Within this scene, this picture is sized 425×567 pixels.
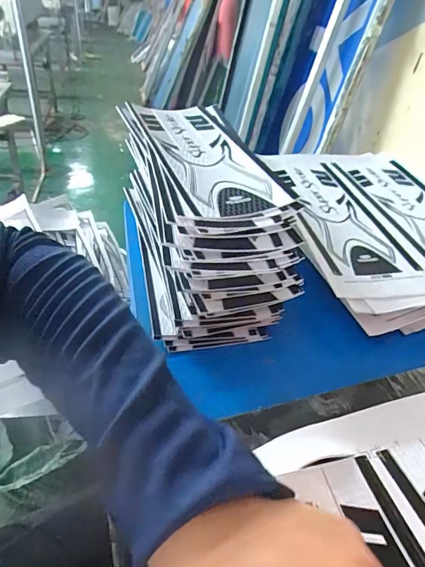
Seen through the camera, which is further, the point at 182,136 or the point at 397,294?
the point at 182,136

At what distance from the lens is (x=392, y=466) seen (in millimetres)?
270

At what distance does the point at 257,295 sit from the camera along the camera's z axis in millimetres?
362

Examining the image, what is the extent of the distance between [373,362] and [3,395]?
573 mm

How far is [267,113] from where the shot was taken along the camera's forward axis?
2.020m

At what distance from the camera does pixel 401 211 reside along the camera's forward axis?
1.734ft

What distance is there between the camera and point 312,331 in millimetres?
381

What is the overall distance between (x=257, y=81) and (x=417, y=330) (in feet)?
6.740

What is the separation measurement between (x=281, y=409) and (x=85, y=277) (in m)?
0.166

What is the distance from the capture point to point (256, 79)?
213.0cm

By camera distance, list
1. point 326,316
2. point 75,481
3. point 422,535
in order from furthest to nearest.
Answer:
point 75,481 → point 326,316 → point 422,535

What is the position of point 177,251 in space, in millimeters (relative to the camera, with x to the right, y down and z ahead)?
(-27, -24, 318)

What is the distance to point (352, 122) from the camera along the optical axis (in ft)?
5.369

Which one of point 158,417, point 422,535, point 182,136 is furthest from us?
point 182,136

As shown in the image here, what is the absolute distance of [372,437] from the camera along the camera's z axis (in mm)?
282

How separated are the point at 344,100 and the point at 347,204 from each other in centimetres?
119.4

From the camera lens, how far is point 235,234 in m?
0.327

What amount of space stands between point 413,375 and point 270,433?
0.429ft

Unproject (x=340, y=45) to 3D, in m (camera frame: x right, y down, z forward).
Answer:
(0.511, -0.953, 1.670)

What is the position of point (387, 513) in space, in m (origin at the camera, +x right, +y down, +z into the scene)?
(0.104, 0.136, 0.247)

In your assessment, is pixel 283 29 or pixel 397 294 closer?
pixel 397 294

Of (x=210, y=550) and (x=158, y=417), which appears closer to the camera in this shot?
(x=210, y=550)

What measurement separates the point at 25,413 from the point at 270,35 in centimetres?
186.0
